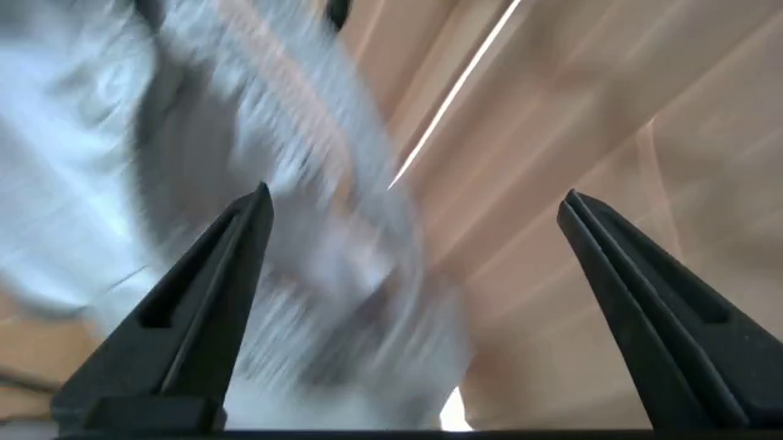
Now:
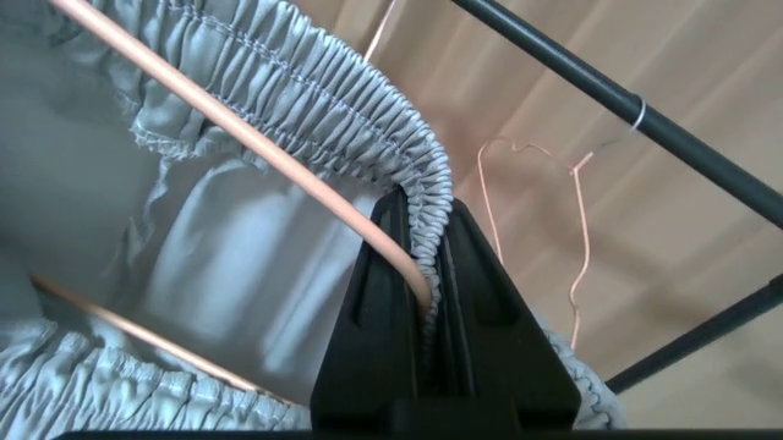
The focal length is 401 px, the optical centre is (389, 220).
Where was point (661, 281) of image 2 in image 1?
out of view
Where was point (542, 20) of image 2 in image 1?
out of view
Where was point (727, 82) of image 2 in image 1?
out of view
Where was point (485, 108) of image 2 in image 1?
[663, 68]
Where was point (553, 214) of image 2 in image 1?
[721, 210]
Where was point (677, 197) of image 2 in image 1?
out of view
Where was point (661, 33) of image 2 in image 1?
out of view
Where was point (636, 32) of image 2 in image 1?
out of view
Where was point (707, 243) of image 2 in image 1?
out of view
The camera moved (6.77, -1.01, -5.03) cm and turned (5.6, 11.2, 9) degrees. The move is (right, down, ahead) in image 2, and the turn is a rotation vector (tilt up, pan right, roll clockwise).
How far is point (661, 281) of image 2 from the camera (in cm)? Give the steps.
Same point in image 1: out of view, so can't triangulate
Depth ≈ 70.7 cm
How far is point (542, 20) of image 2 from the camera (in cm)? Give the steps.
Same point in image 1: out of view, so can't triangulate
Depth ≈ 58.1 cm
